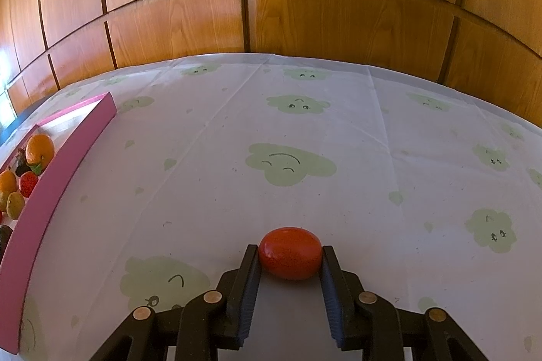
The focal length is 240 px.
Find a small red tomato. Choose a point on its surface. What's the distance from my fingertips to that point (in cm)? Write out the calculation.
Where the fingertips would meet: at (291, 255), depth ~ 12.9 cm
Small red tomato: at (289, 251), depth ~ 10.7 cm
Forward = object depth - fingertip depth = 10.7 - 12.9 = -2.2 cm
Right of the fingertips ~ -0.1 cm
Down from the fingertips ~ -0.8 cm
Distance = sqrt(forward**2 + right**2 + down**2) = sqrt((-2.2)**2 + (-0.1)**2 + (-0.8)**2) = 2.3 cm
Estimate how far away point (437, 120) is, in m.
0.247
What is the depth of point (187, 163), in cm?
17.4
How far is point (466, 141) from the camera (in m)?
0.223
